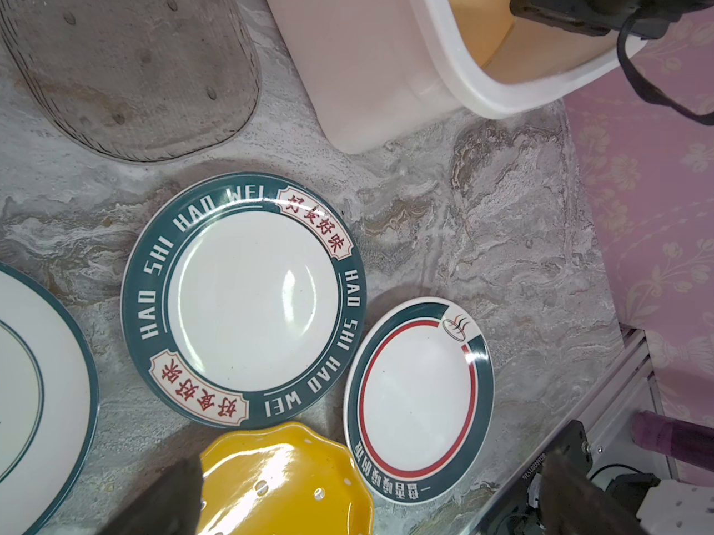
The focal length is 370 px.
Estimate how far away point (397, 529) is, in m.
0.363
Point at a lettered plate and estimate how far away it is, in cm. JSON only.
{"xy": [417, 410], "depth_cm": 37.5}
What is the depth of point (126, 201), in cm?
25.9
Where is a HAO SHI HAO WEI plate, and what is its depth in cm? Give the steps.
Position in the image: (244, 299)
Endpoints: (121, 295), (365, 305)
Size in pixels = √((365 - 121)² + (305 - 295)²) = 244 px
True size ≈ 18.1 cm
Depth = focal length × true size / size in pixels = 370 × 18.1 / 244 = 27.4 cm
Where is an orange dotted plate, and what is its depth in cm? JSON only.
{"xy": [284, 528], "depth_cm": 30.0}
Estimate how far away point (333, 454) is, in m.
0.312
